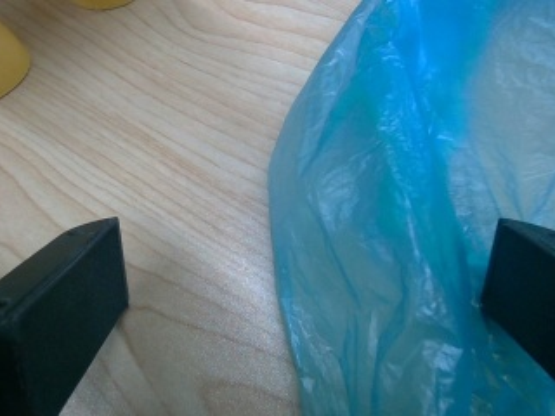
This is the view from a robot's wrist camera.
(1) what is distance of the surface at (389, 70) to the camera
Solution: Approx. 9.9 cm
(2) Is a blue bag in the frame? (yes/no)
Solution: Yes
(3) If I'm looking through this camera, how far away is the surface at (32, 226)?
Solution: Approx. 10.7 cm
